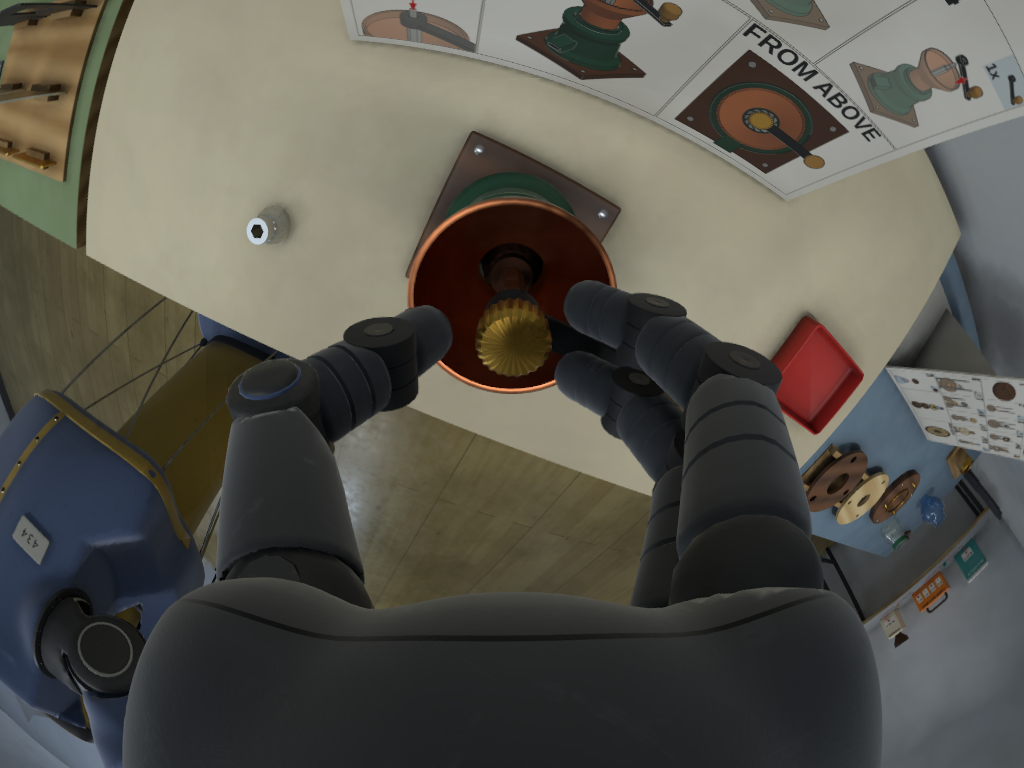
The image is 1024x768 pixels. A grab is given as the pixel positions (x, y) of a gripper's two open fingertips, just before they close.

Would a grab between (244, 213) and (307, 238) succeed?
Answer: Yes

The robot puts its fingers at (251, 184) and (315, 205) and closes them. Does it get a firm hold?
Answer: No

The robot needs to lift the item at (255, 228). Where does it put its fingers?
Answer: [[266, 196], [283, 251]]

